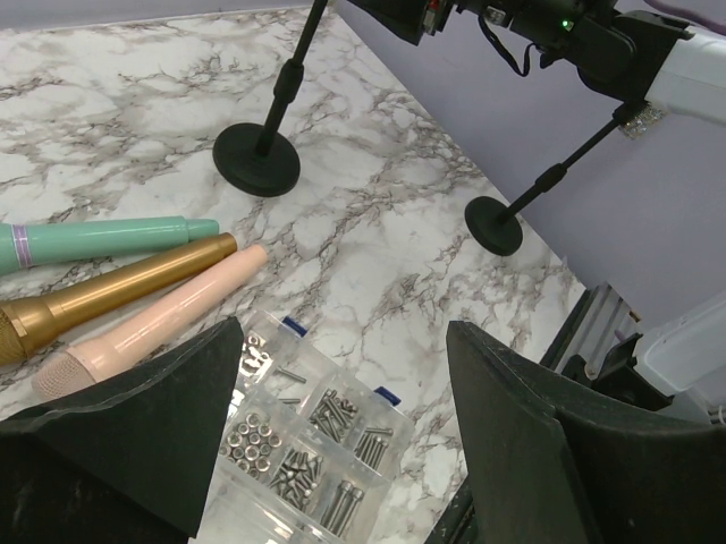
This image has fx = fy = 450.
The left-right offset of the pink microphone at pixel (109, 354) with respect to the end effector is 19.6 cm left.
The left-right offset of the green microphone at pixel (28, 246) with respect to the end effector is 27.3 cm left.
Only counting the approach direction, the green microphone at pixel (28, 246) is forward of the fingertip plane by 17.2 cm.
